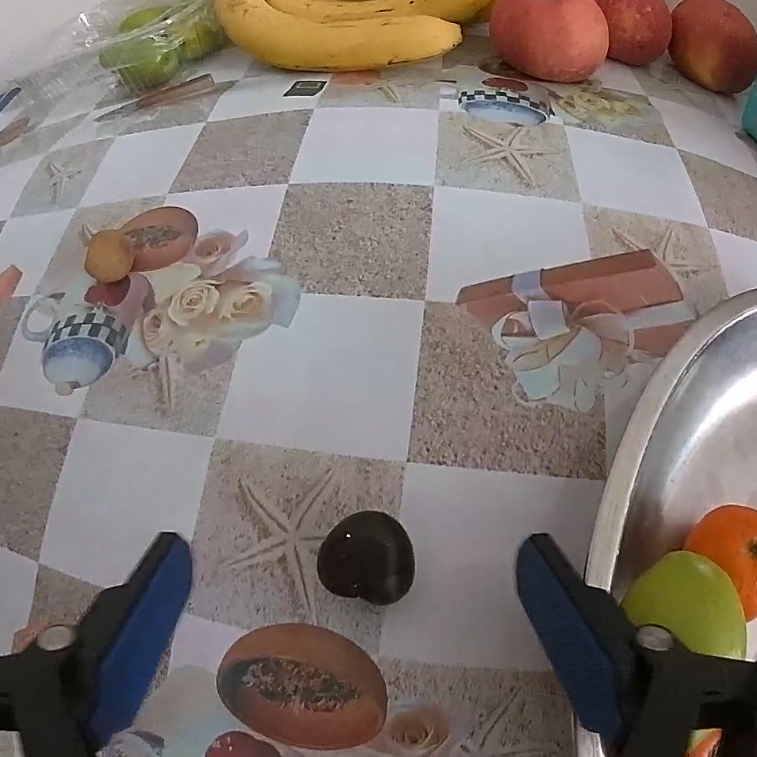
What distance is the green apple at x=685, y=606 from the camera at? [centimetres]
8.5 centimetres
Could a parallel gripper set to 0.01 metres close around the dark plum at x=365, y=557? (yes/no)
no
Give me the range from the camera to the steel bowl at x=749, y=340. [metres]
0.126 metres
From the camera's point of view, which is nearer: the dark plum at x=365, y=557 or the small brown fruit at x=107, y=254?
the dark plum
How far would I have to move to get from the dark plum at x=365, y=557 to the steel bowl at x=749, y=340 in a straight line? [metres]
0.149 metres
